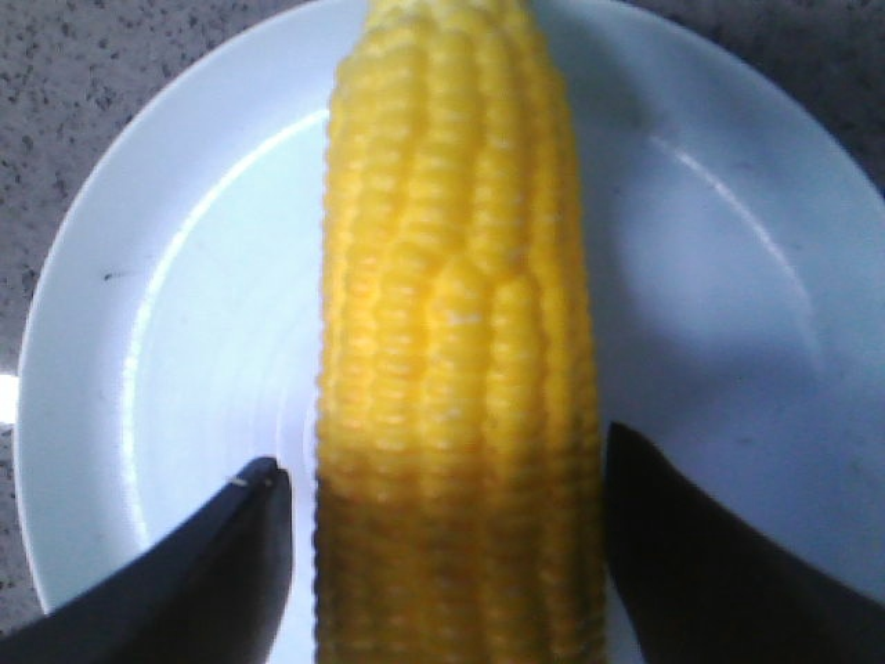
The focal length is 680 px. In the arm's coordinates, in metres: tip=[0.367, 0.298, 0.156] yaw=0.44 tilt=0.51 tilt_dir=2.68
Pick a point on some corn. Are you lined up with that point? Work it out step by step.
Corn: pixel (459, 552)
Spot straight below the gripper: (455, 502)
Error right in the picture ≈ 0.008 m
Error up in the picture ≈ -0.003 m
Picture right, in the arm's axes = (cos(yaw), sin(yaw)) = (cos(0.44), sin(0.44)) = (0.905, 0.426)
Picture up, in the arm's axes = (-sin(yaw), cos(yaw)) = (-0.426, 0.905)
Move = error right × picture right + error up × picture up = 0.008 × (0.905, 0.426) + (-0.003) × (-0.426, 0.905) = (0.009, 0.001) m
New position = tip + move = (0.367, 0.298) + (0.009, 0.001) = (0.376, 0.299) m
Length of the move = √(0.009² + 0.001²) = 0.009 m
Lined up (within 0.02 m)? 0.009 < 0.02, so yes
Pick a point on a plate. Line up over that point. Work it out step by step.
Plate: pixel (736, 241)
Spot straight below the gripper: (455, 502)
Error right in the picture ≈ 0.047 m
Error up in the picture ≈ 0.043 m
Picture right, in the arm's axes = (cos(yaw), sin(yaw)) = (cos(0.44), sin(0.44)) = (0.905, 0.426)
Picture up, in the arm's axes = (-sin(yaw), cos(yaw)) = (-0.426, 0.905)
Move = error right × picture right + error up × picture up = 0.047 × (0.905, 0.426) + 0.043 × (-0.426, 0.905) = (0.024, 0.059) m
New position = tip + move = (0.367, 0.298) + (0.024, 0.059) = (0.391, 0.357) m
Length of the move = √(0.024² + 0.059²) = 0.064 m
Lined up to begin with (within 0.02 m)? 0.064 ≥ 0.02, so no
